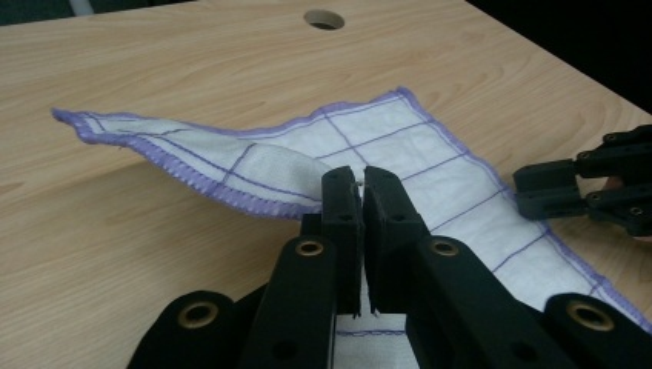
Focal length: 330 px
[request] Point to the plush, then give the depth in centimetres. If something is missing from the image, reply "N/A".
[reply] N/A
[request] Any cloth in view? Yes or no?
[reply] yes
